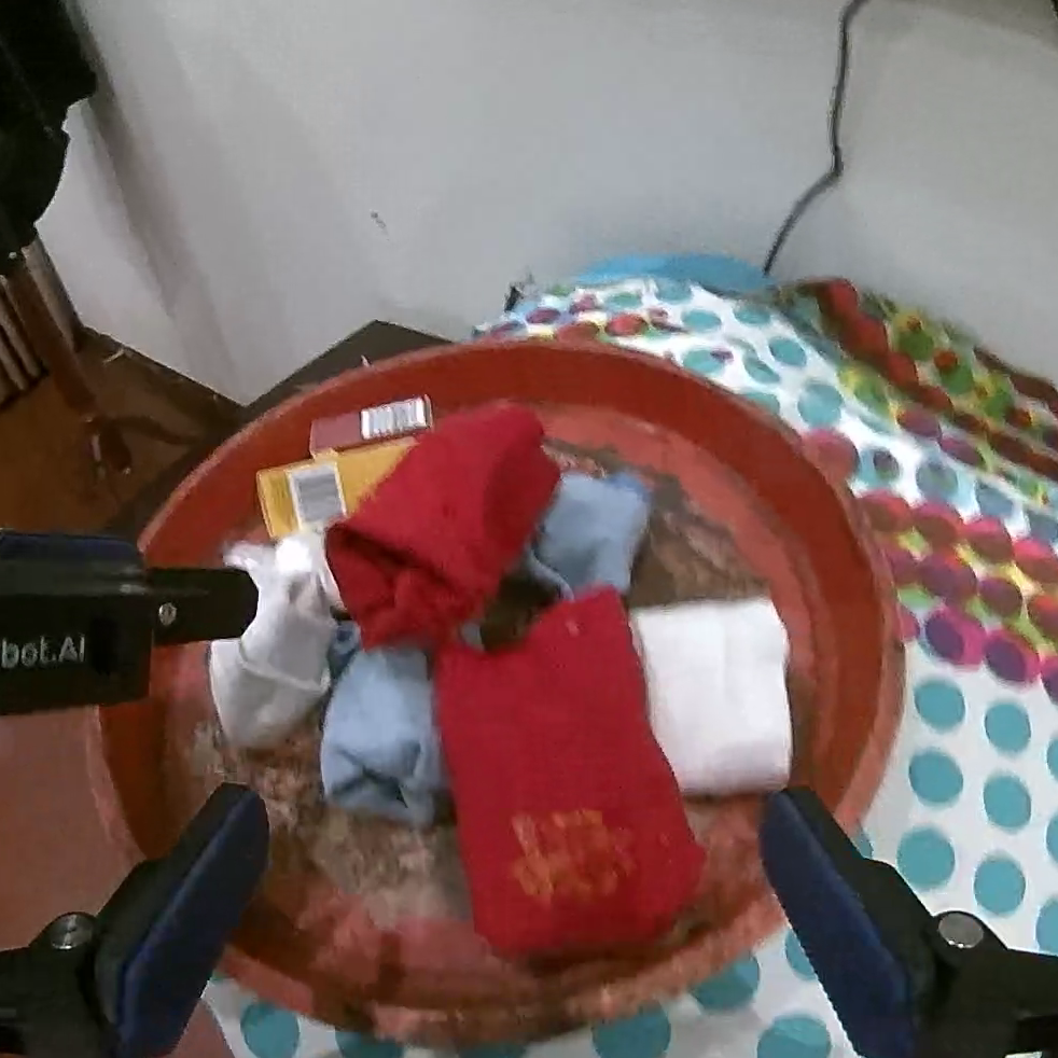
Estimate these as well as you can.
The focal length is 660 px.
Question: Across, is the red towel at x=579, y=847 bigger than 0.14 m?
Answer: Nope

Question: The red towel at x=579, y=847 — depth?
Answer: 16.5 cm

